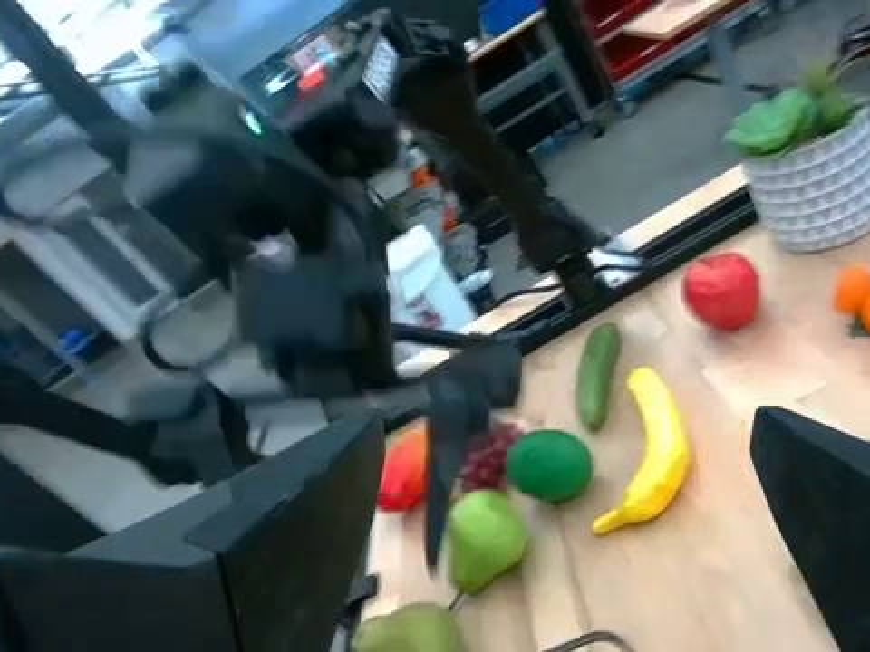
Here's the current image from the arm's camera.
Prompt: If the picture were rotated 90 degrees clockwise, would the banana appear above or below the pear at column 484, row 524?
Response: below

Prompt: Counting everything to the gripper's left as seen by the camera, is the banana one of the things counted?
Response: no

